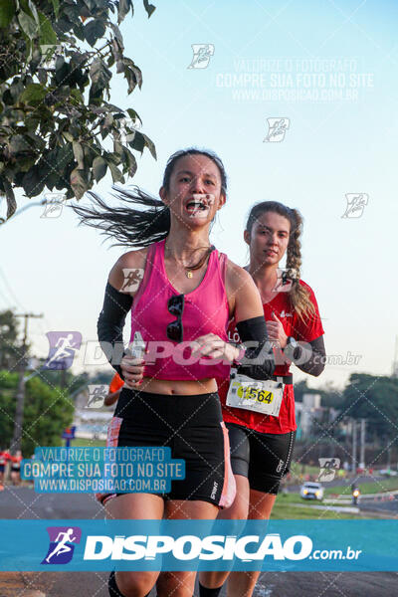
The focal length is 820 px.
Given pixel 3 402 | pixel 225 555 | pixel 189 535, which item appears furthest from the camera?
pixel 3 402

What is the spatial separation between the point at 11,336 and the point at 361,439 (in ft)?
113

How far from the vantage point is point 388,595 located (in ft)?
17.6

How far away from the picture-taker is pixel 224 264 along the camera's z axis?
10.6 ft

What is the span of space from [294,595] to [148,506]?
2707mm

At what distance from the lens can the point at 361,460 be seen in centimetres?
5472

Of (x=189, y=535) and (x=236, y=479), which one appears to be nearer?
(x=189, y=535)

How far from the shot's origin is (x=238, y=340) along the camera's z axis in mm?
4137

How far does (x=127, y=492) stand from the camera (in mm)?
2928

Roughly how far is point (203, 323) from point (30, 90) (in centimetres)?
143

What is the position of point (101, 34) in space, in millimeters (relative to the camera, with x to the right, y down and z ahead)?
(-471, -1282, 4004)

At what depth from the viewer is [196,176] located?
3283 mm

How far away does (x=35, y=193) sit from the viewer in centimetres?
397

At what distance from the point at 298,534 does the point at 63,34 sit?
2877 millimetres

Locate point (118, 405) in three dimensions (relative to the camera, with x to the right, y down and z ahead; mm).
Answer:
(-296, 396, 3051)

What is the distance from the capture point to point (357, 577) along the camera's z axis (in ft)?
19.8

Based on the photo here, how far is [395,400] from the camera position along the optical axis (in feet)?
109

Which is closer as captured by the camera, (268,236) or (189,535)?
(189,535)

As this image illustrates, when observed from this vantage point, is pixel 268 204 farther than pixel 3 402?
No

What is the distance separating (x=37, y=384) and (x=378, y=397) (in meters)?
33.4

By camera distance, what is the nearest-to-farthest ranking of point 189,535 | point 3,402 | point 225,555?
point 189,535 → point 225,555 → point 3,402

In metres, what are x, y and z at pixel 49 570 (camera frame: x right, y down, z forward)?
(-1.11, 2.01, 6.09)

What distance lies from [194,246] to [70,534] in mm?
2905
